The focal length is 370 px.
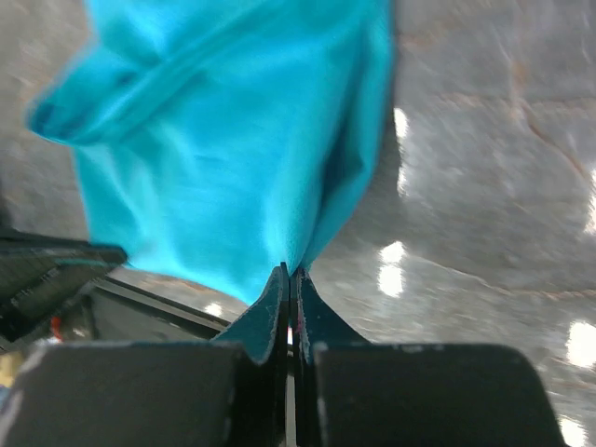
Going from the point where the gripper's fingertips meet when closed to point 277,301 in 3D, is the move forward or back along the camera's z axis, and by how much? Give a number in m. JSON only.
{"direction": "back", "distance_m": 0.045}

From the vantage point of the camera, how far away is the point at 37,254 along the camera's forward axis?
21.7cm

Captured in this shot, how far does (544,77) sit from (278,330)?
0.127 meters

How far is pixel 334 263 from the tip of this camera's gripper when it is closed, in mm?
53

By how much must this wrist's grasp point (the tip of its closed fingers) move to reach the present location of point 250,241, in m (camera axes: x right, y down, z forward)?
(-0.023, -0.011, 0.054)

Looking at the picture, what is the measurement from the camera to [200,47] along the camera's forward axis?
0.197 m

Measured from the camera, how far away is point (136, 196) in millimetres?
242

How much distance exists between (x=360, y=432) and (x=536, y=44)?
0.149 meters

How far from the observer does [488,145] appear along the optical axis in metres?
0.143

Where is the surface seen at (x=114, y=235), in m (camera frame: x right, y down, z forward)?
(-0.125, 0.007, 0.249)

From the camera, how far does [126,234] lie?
9.78 inches

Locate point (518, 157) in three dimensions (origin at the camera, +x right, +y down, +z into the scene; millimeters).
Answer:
(85, -25, 138)

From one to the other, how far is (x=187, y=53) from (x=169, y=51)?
1.4cm

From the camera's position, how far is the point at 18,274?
213 mm

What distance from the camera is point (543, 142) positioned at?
0.435ft

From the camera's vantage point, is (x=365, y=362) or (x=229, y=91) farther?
(x=229, y=91)

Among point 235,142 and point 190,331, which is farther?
point 190,331

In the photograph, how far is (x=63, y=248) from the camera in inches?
8.92

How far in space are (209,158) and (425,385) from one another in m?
0.196

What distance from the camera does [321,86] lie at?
165mm

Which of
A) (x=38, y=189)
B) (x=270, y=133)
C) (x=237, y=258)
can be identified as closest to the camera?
(x=270, y=133)

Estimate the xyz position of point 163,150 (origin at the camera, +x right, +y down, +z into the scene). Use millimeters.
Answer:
(-84, -47, 229)

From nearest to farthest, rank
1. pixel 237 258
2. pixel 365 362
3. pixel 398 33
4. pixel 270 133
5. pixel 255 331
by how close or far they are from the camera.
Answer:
pixel 365 362
pixel 255 331
pixel 398 33
pixel 270 133
pixel 237 258

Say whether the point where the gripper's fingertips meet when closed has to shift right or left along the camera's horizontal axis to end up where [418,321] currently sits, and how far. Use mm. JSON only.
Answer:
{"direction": "right", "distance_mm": 62}

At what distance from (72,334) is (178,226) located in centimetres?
27.5

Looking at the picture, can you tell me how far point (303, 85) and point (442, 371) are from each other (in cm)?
16.2
